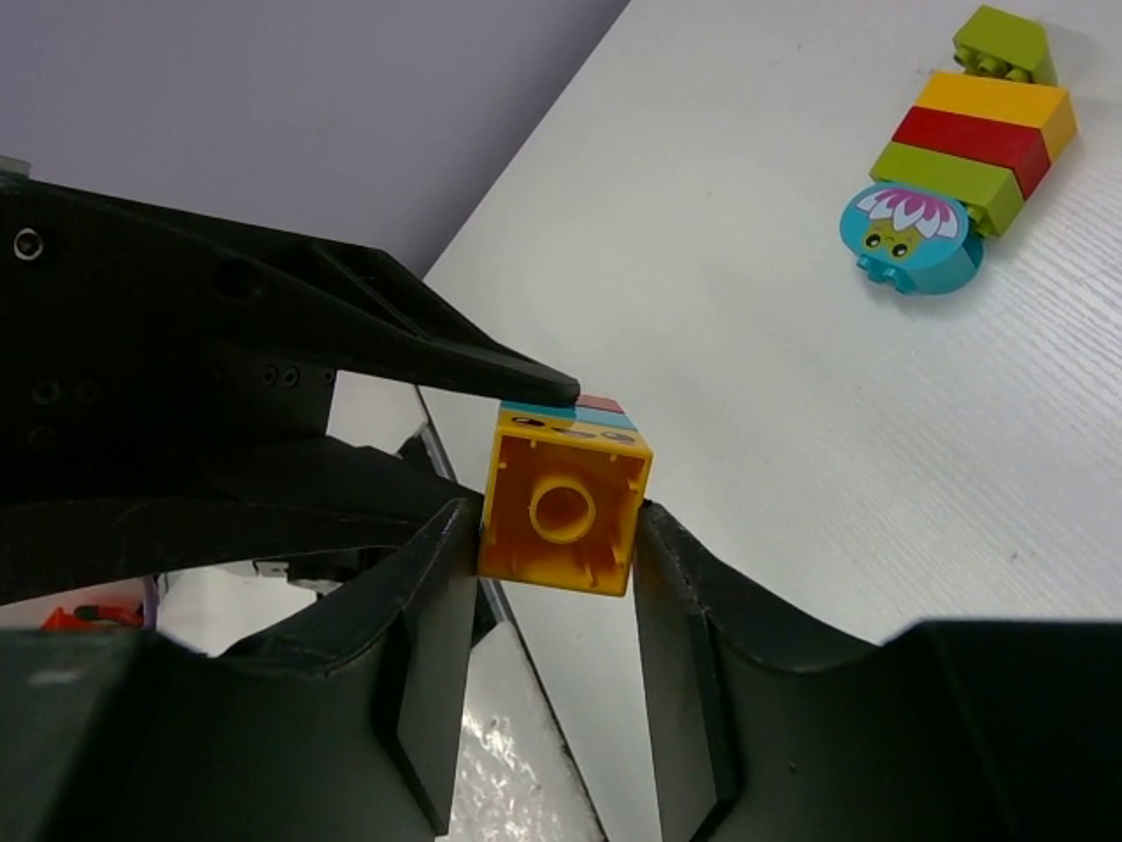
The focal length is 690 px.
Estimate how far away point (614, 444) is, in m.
0.139
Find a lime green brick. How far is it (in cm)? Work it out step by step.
Pixel: (987, 188)
Edge pixels: (888, 146), (1015, 213)
Apparent size = sqrt((1015 - 888)**2 + (213 - 146)**2) = 144 px
True size ~ 6.8 cm
Depth = focal length * true size / apparent size = 690 * 6.8 / 144 = 32.6 cm
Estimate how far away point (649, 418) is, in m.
0.445
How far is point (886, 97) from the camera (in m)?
0.390
